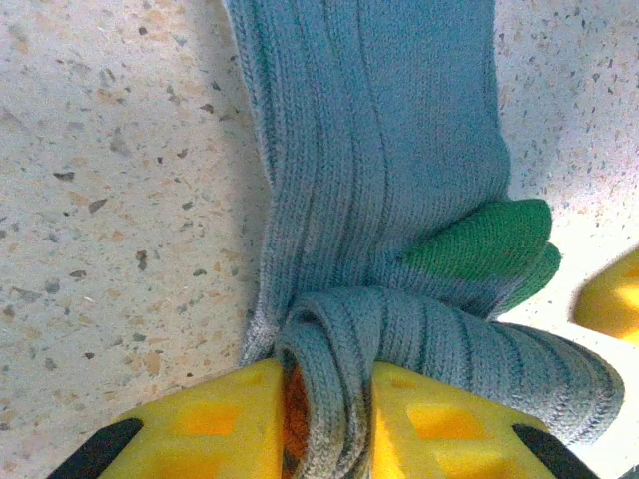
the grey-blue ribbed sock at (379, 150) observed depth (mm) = 96
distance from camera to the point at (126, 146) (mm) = 78
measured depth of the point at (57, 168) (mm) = 73
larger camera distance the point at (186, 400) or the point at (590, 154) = point at (590, 154)
